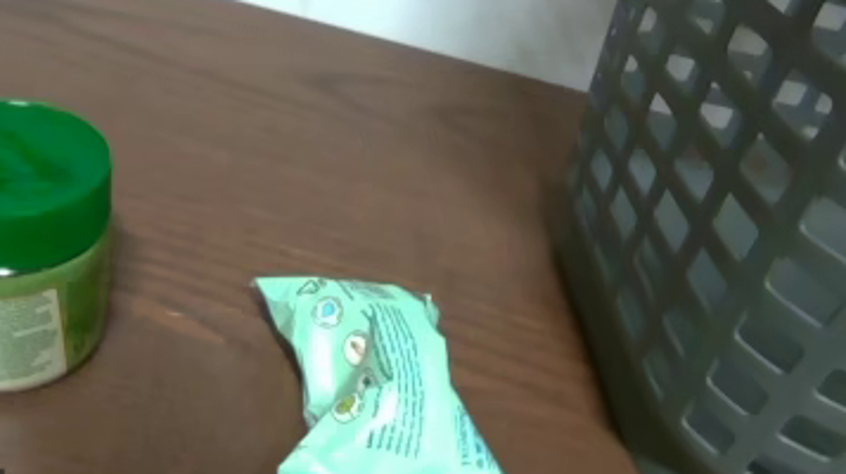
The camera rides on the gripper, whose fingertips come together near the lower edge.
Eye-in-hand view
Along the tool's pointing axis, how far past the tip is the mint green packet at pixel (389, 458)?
0.109 metres
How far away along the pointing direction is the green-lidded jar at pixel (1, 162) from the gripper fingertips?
0.152 metres
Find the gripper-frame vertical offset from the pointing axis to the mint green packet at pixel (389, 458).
0.107 metres down
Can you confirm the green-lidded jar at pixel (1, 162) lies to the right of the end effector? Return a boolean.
false
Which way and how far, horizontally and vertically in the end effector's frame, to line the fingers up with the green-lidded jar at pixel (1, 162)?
0.114 metres left, then 0.024 metres down
